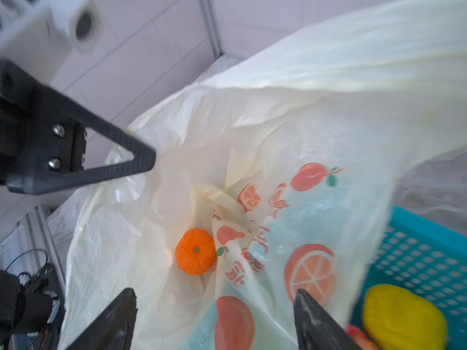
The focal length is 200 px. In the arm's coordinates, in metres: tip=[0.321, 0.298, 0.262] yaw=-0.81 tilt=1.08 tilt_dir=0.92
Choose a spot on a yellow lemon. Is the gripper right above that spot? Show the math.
Yellow lemon: at (405, 323)
Spot straight below the gripper: (258, 314)
Gap right in the picture ≈ 0.148 m
Gap up in the picture ≈ -0.011 m
Picture right, in the arm's axes = (cos(yaw), sin(yaw)) = (cos(-0.81), sin(-0.81)) = (0.689, -0.724)
Picture up, in the arm's axes = (-sin(yaw), cos(yaw)) = (0.724, 0.689)
Move = gap right * picture right + gap up * picture up = 0.148 * (0.689, -0.724) + (-0.011) * (0.724, 0.689) = (0.094, -0.115) m
Target = tip + move = (0.321, 0.298) + (0.094, -0.115) = (0.415, 0.183) m
Length of the move = sqrt(0.094^2 + (-0.115)^2) = 0.149 m
Lined up (within 0.02 m)? 0.149 >= 0.02, so no
